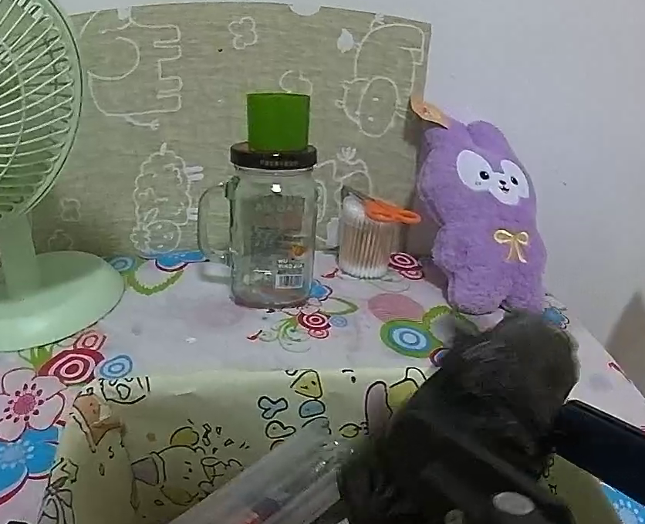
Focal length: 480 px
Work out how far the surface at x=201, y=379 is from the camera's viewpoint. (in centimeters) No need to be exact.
17 cm
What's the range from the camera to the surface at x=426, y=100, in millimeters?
521 mm
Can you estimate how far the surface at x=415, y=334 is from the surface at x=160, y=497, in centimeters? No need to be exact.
27 cm
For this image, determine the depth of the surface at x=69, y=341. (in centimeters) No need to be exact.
35 cm
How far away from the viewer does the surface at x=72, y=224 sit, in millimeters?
489 mm
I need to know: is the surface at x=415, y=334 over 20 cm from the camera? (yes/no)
yes
